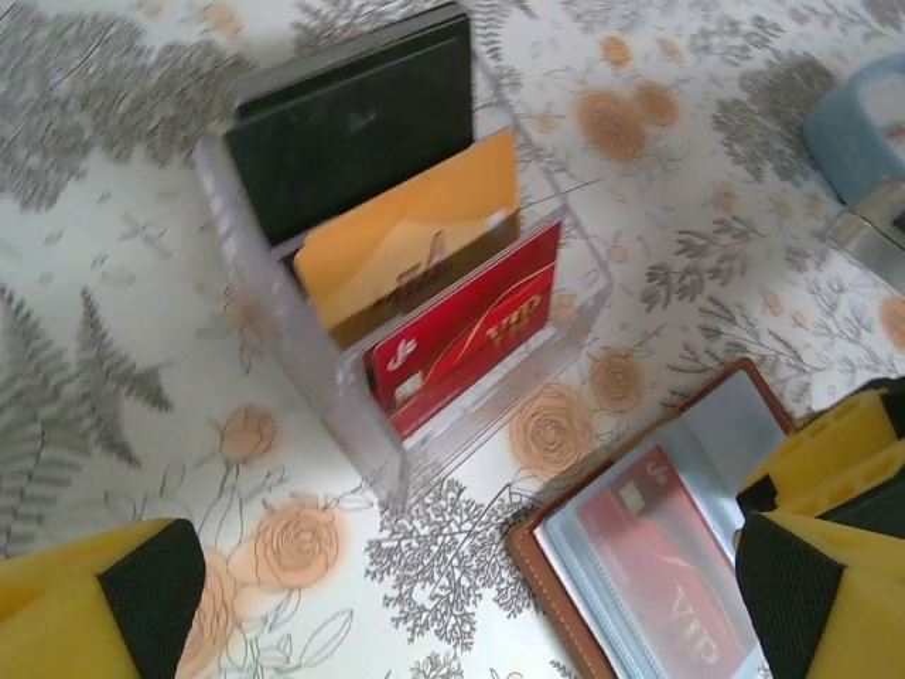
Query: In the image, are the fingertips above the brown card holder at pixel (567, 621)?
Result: Yes.
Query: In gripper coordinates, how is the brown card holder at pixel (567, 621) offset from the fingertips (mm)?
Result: Right by 38 millimeters, then down by 104 millimeters, then forward by 63 millimeters.
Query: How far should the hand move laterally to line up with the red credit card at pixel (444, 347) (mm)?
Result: Left by 6 millimeters.
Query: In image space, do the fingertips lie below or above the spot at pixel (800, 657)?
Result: Above.
